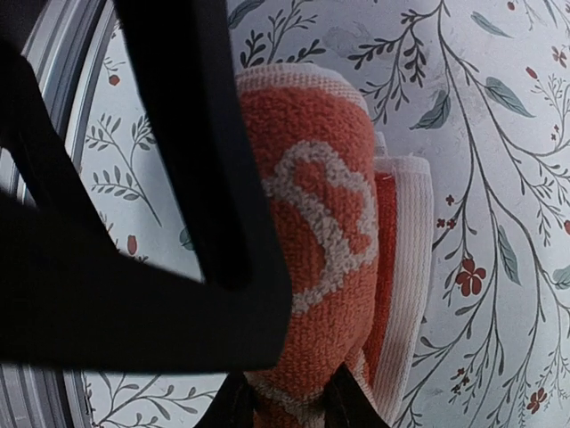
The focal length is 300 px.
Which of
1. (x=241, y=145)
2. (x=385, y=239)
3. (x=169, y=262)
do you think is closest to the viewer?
(x=241, y=145)

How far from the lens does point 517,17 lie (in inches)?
4.60

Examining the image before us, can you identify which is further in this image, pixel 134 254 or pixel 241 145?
pixel 134 254

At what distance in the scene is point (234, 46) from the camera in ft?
0.420

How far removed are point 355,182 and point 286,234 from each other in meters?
0.020

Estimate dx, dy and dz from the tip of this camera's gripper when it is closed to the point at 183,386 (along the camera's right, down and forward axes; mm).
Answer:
(-48, 26, 22)

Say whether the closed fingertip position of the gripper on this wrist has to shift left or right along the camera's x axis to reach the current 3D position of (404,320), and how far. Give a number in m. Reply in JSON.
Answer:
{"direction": "right", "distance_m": 0.041}

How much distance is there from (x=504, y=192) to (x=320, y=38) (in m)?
0.109

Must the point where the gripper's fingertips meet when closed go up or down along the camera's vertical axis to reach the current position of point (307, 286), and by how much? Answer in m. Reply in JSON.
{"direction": "up", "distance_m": 0.035}

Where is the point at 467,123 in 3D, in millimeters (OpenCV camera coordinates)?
(80, -39, 115)

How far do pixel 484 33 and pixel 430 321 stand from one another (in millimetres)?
146

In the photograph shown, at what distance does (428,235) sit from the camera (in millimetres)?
101

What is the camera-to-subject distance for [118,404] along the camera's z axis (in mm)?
117

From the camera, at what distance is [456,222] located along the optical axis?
0.112 m

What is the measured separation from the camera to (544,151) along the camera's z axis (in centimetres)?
11.0

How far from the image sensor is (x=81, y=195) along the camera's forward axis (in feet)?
0.221

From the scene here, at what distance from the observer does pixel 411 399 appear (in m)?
0.106

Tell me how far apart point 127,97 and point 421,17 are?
0.503 ft

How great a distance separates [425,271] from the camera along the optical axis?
3.98 inches

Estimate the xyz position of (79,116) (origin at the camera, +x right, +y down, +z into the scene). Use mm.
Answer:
(-130, -60, 154)

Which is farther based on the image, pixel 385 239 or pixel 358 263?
pixel 385 239

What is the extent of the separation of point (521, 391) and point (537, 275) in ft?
0.194

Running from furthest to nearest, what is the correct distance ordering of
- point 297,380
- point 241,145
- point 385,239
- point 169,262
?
point 169,262
point 385,239
point 297,380
point 241,145

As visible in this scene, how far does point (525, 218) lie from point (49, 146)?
0.176 meters

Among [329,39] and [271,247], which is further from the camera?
[329,39]

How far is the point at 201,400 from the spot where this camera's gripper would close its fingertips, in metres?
0.055

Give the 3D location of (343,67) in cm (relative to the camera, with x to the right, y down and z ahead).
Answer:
(2.5, -6.3, 12.2)
